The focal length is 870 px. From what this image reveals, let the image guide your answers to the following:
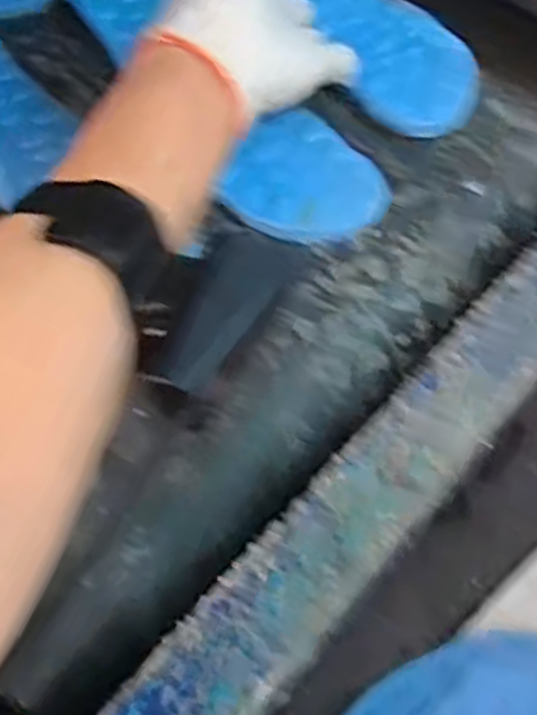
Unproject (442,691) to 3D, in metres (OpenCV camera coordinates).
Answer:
(0.084, 0.162, 0.441)

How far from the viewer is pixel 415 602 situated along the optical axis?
0.504 metres

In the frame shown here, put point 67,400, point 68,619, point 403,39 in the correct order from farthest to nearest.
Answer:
point 403,39 → point 68,619 → point 67,400

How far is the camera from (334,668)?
0.491m

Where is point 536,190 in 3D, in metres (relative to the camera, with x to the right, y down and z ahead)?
(0.155, -0.097, 0.505)

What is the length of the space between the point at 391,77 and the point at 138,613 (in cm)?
33.3

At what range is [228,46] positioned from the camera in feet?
1.251

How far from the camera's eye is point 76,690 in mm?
376

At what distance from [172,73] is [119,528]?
20.0 cm

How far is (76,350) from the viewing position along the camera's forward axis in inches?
11.21

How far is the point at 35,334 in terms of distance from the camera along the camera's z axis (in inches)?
10.86

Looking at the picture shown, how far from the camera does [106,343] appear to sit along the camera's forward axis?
0.295 metres

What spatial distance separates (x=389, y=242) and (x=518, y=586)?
0.674 feet

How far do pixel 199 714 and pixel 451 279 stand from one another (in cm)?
25.5

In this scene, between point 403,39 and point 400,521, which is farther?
point 403,39

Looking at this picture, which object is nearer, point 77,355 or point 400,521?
point 77,355

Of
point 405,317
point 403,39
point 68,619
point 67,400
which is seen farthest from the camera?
point 403,39

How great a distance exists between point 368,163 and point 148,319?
0.233 metres

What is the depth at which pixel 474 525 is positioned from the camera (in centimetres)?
52.3

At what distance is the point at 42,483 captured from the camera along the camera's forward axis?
10.55 inches

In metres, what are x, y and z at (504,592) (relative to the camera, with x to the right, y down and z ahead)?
(0.131, 0.130, 0.502)

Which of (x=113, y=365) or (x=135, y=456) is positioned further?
(x=135, y=456)

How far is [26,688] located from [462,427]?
0.733 feet
